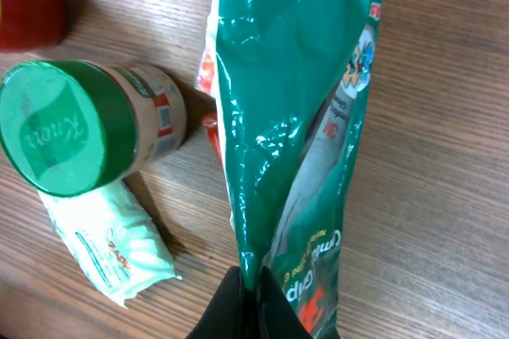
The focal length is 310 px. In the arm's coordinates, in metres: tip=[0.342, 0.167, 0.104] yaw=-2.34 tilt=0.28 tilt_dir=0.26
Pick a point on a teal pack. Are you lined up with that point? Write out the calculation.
Teal pack: at (285, 74)
Going straight down, the gripper lands at: (293, 172)
Error right in the image ≈ 0.009 m, ignoring height (the point only appears left of the landing spot because of the viewpoint)
Error up in the image ≈ 0.061 m
Image right, in the arm's axes = (cos(yaw), sin(yaw)) = (cos(-2.34), sin(-2.34)) = (-0.696, -0.718)
Image up, in the arm's axes = (-sin(yaw), cos(yaw)) = (0.718, -0.696)
Move = error right × image right + error up × image up = 0.009 × (-0.696, -0.718) + 0.061 × (0.718, -0.696) = (0.038, -0.049) m
New position = tip + move = (0.342, 0.167) + (0.038, -0.049) = (0.380, 0.118) m
Length of the move = √(0.038² + (-0.049)²) = 0.062 m
Lined up (within 0.02 m)? 0.062 ≥ 0.02, so no
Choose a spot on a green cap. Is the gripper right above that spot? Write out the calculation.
Green cap: at (65, 121)
Going straight down, the gripper lands at: (293, 172)
Error right in the image ≈ -0.097 m
Error up in the image ≈ 0.041 m
Image right, in the arm's axes = (cos(yaw), sin(yaw)) = (cos(-2.34), sin(-2.34)) = (-0.696, -0.718)
Image up, in the arm's axes = (-sin(yaw), cos(yaw)) = (0.718, -0.696)
Move = error right × image right + error up × image up = -0.097 × (-0.696, -0.718) + 0.041 × (0.718, -0.696) = (0.097, 0.041) m
New position = tip + move = (0.342, 0.167) + (0.097, 0.041) = (0.439, 0.208) m
Length of the move = √(0.097² + 0.041²) = 0.105 m
Lined up (within 0.02 m)? 0.105 ≥ 0.02, so no
